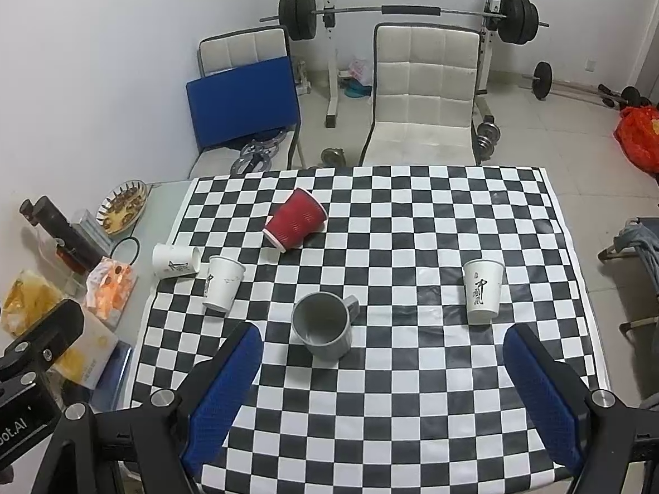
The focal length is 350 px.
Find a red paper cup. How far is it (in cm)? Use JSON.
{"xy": [301, 216], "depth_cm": 63.4}
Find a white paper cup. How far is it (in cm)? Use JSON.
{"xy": [481, 274], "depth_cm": 55.9}
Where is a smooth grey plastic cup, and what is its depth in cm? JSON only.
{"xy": [320, 319], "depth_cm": 51.8}
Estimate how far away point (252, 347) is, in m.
0.108
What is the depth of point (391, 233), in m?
0.686
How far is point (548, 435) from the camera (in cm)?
7.7
